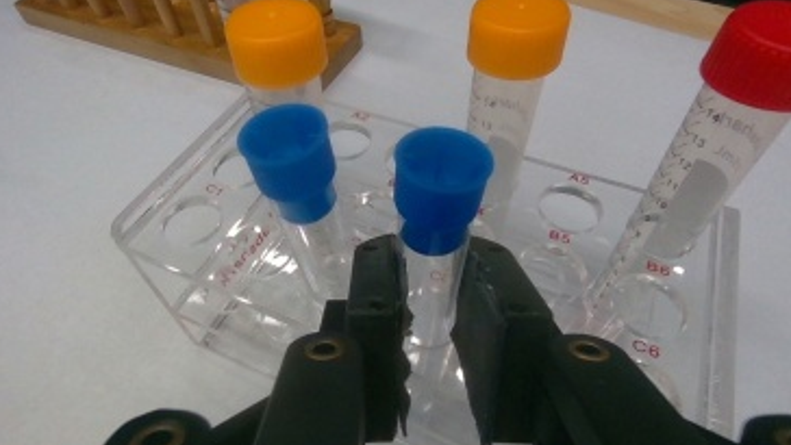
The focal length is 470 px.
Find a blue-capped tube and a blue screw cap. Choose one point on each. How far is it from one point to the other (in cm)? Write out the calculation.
Blue-capped tube: at (444, 163), depth ≈ 6.5 cm
Blue screw cap: at (285, 144), depth ≈ 7.8 cm
Gap in the image plane ≈ 2.5 cm
Depth gap = 7.8 - 6.5 = 1.3 cm
Straight-line distance = √(gap in the image plane² + depth gap²) = √(2.5² + 1.3²) = 2.8 cm
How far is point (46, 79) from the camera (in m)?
0.297
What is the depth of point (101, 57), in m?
0.311
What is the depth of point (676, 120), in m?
0.259
